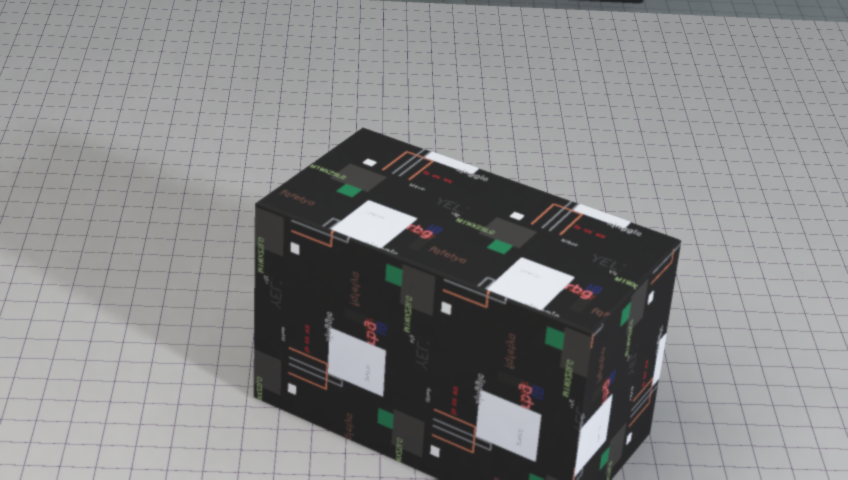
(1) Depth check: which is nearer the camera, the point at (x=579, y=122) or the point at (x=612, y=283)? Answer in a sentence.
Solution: Checking the point at (x=579, y=122) against the point at (x=612, y=283), the one with less depth is the point at (x=612, y=283).
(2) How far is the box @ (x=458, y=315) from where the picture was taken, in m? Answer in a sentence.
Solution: Along the camera's viewing axis, the box @ (x=458, y=315) is 0.553m out.
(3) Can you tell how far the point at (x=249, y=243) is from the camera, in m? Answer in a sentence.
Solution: The z-distance from the camera to the point at (x=249, y=243) is 0.709m.
